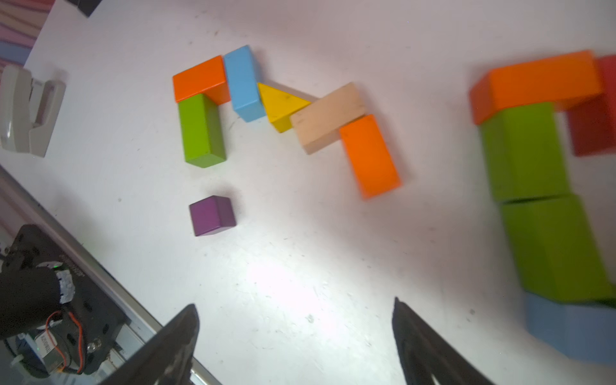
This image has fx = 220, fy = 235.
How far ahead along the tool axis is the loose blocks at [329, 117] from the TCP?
130 mm.
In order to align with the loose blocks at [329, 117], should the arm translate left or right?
Right.
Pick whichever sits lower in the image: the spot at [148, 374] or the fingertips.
The spot at [148, 374].
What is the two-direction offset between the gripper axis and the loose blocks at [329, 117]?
Right by 25 mm and up by 59 mm.
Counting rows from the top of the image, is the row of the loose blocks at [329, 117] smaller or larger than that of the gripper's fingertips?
Smaller.
